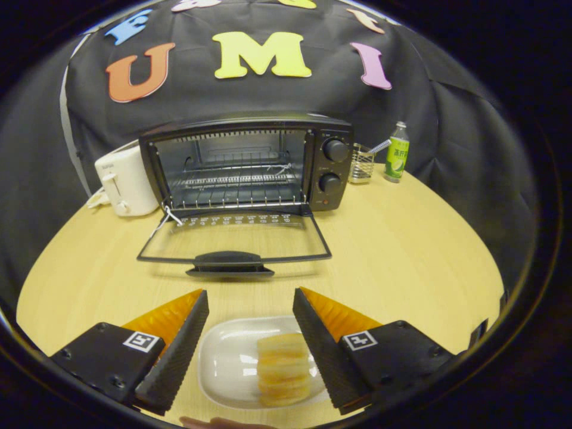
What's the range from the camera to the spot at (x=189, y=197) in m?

0.317 m

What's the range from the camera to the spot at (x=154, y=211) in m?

0.348 m

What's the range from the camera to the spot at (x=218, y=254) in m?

0.213 m

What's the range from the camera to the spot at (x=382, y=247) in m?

0.298 m

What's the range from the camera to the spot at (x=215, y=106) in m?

0.524 m

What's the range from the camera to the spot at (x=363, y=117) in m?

0.639 m

